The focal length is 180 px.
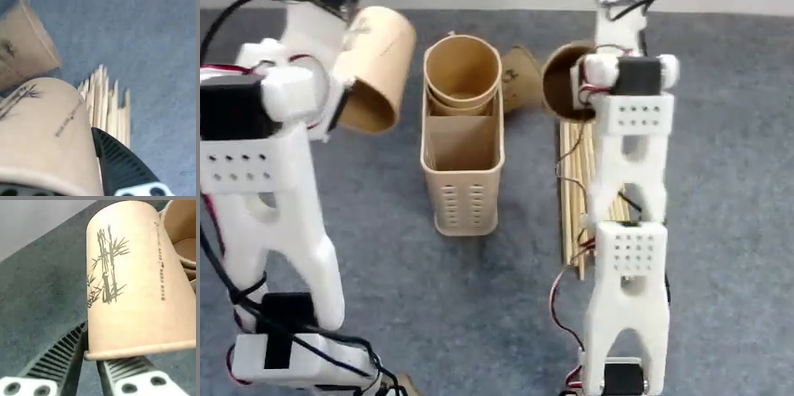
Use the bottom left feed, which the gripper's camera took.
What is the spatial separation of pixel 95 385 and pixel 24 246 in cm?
35.5

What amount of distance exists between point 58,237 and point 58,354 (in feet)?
1.233

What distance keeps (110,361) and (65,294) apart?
1.017 ft

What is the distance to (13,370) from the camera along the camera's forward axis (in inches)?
15.35

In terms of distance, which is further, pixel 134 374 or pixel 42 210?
pixel 42 210

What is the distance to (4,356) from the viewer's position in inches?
15.95

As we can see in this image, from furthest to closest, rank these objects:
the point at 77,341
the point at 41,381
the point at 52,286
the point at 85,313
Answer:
the point at 52,286
the point at 85,313
the point at 77,341
the point at 41,381

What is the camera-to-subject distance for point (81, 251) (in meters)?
0.394

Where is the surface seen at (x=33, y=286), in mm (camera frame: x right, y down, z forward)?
(-146, -26, 419)

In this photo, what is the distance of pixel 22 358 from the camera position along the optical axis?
1.272 ft

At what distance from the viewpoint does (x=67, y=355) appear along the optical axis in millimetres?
97

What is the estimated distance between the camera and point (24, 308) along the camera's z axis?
1.355ft

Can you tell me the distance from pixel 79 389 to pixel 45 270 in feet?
0.838

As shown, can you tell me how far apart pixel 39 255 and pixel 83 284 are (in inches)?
5.60

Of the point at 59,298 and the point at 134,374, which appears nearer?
the point at 134,374

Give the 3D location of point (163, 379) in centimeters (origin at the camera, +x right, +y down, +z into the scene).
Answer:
(2.7, 3.3, 7.5)

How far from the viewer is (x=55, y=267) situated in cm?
40.9

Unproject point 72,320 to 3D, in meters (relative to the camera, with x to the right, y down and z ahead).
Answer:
(-0.051, 0.045, 0.366)

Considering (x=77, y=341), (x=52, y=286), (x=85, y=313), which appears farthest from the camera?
(x=52, y=286)

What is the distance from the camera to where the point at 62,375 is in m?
0.085

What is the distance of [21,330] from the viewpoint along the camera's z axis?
1.324ft

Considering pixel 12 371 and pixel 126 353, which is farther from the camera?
pixel 12 371

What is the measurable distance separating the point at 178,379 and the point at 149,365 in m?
0.241
